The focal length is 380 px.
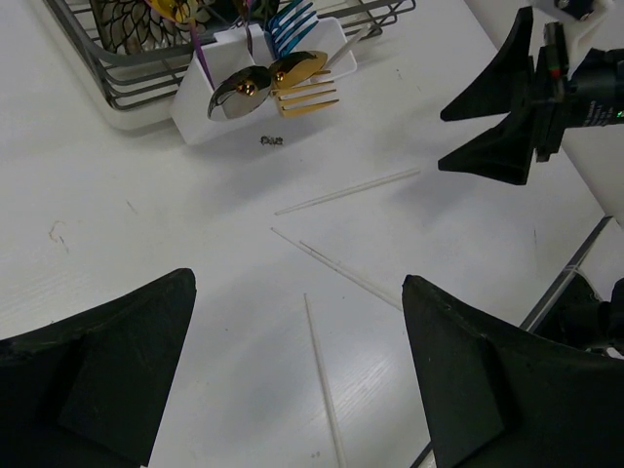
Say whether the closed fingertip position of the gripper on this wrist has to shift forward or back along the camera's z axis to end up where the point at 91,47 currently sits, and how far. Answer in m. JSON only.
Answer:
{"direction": "forward", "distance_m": 0.096}

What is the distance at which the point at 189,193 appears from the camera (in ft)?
1.285

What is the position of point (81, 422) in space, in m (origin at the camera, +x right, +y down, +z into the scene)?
(-0.048, 0.039, 0.079)

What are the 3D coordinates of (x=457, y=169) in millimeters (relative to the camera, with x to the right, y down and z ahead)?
(142, -66, 371)

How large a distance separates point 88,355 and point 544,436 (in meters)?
0.088

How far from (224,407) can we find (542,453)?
32.8cm

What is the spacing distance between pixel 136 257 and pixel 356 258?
9.38 inches

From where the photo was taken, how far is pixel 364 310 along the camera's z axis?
1.437 ft

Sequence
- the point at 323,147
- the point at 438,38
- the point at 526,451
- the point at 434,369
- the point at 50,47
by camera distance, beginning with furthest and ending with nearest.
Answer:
1. the point at 438,38
2. the point at 323,147
3. the point at 50,47
4. the point at 434,369
5. the point at 526,451

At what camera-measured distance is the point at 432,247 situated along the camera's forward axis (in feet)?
1.675

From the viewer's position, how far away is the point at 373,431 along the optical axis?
400mm

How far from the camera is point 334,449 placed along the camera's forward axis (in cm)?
37.7

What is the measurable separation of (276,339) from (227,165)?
19.4cm

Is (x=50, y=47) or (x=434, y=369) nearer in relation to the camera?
(x=434, y=369)

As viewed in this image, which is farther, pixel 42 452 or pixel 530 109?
pixel 530 109

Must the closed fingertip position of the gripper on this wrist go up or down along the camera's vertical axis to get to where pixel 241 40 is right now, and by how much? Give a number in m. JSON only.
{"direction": "up", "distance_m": 0.168}

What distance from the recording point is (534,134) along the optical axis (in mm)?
306

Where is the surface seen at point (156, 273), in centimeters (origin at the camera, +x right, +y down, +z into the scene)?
(-14.5, 3.4, 35.5)

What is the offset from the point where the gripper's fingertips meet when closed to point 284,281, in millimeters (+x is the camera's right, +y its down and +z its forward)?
(-23, 30, 258)

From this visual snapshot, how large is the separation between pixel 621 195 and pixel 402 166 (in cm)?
47.8

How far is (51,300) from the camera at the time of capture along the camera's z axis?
314 mm

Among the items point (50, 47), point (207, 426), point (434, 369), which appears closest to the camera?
point (434, 369)

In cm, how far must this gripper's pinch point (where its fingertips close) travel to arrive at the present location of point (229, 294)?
24.4

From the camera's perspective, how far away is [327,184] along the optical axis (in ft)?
1.535

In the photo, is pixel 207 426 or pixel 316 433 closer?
pixel 207 426

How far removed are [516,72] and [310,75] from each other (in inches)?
9.31

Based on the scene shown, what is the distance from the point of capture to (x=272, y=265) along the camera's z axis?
1.334 feet
